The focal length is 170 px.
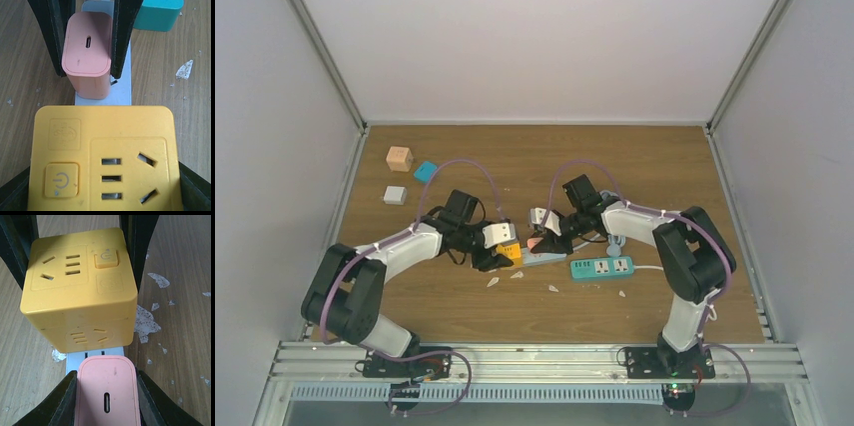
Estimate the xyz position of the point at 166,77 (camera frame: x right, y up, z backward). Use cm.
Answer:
(6.4, 3.0, -18.1)

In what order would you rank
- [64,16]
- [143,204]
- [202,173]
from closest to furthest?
[143,204], [64,16], [202,173]

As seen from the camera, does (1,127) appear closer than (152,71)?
Yes

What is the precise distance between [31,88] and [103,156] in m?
0.131

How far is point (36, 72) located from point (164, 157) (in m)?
0.154

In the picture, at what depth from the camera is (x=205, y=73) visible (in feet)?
0.606

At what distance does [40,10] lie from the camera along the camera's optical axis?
82 millimetres

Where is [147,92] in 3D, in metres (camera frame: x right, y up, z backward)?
(0.043, 0.013, -0.175)

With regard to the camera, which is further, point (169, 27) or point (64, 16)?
point (169, 27)

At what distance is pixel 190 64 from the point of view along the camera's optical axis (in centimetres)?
18.7

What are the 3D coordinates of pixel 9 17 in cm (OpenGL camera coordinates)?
(-11.2, 10.2, -19.9)

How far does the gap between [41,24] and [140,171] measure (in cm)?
8.3

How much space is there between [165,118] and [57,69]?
2.67 inches

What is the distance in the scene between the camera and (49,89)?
17.2cm

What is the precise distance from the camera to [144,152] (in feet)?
0.231

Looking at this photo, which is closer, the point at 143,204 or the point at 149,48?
the point at 143,204

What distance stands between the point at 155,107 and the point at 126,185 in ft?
0.112

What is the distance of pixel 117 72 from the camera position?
10.1cm

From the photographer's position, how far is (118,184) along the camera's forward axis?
6.6cm

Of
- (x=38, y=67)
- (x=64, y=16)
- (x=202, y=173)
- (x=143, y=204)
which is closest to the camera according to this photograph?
(x=143, y=204)

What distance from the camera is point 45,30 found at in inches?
3.47

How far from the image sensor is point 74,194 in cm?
6.4

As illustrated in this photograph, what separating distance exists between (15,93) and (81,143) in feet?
0.424
